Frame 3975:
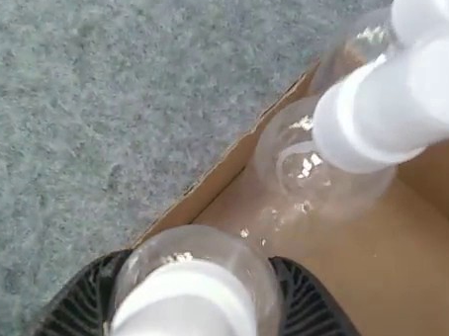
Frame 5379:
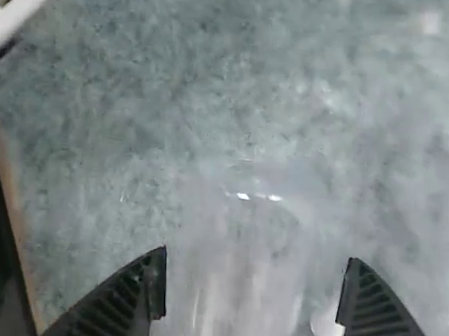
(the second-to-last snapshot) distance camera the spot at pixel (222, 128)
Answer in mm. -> The spot at pixel (222, 128) sits about 236 millimetres away.
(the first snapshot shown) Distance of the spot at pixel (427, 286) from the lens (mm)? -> The camera is 218 millimetres from the spot at pixel (427, 286).
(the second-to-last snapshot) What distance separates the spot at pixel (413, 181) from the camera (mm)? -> The camera is 234 millimetres from the spot at pixel (413, 181).
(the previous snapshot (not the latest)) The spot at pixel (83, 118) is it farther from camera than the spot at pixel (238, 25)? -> No.
